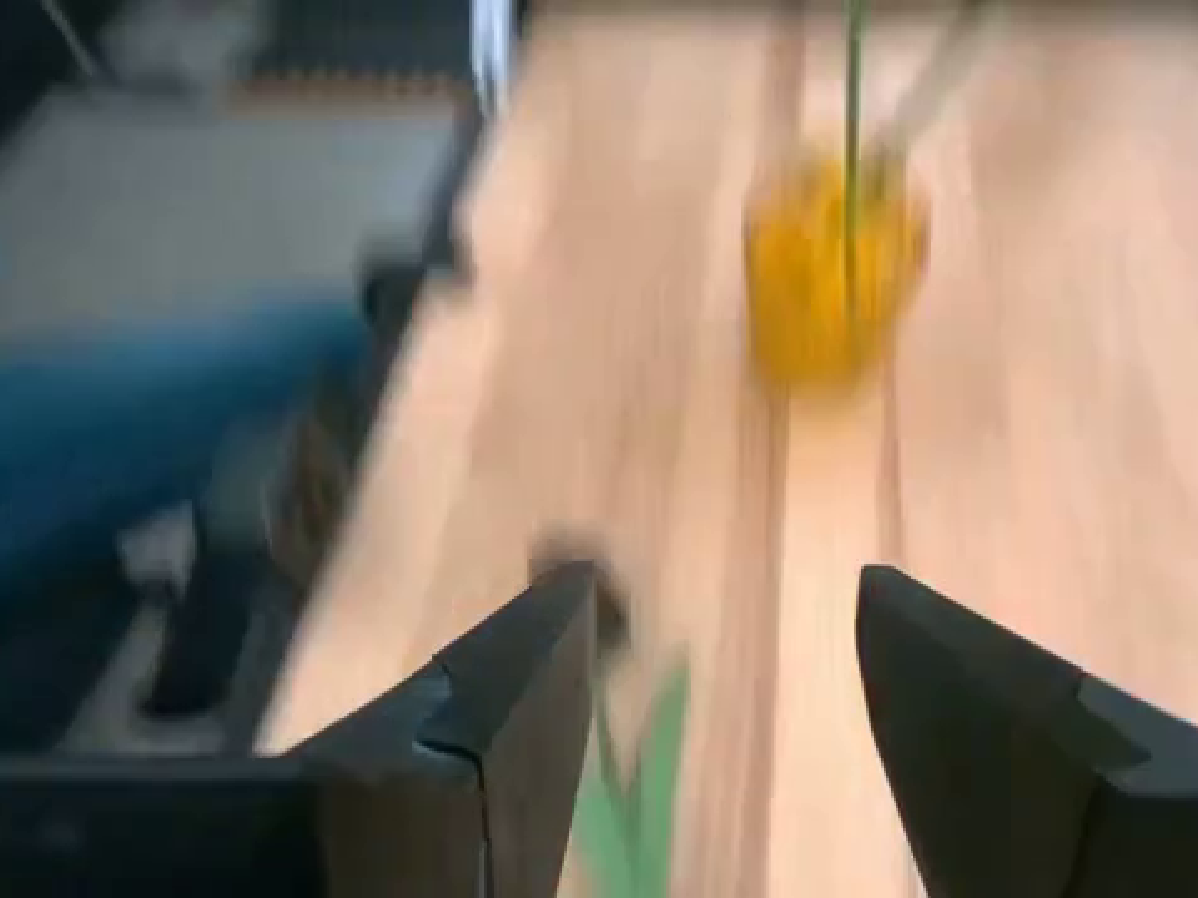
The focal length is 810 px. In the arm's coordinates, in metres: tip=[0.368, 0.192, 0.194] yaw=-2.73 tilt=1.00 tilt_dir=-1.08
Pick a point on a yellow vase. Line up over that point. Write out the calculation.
Yellow vase: pixel (819, 333)
Where the gripper would land: (765, 854)
Gap right in the image ~ 0.036 m
Gap up in the image ~ 0.173 m
Image right, in the arm's axes = (cos(yaw), sin(yaw)) = (cos(-2.73), sin(-2.73)) = (-0.916, -0.400)
Image up, in the arm's axes = (-sin(yaw), cos(yaw)) = (0.400, -0.916)
Move = gap right * image right + gap up * image up = 0.036 * (-0.916, -0.400) + 0.173 * (0.400, -0.916) = (0.036, -0.173) m
New position = tip + move = (0.368, 0.192) + (0.036, -0.173) = (0.404, 0.019) m
Distance to move = sqrt(0.036**2 + (-0.173)**2) = 0.177 m
Lined up before the move (within 0.02 m)? 0.177 >= 0.02, so no
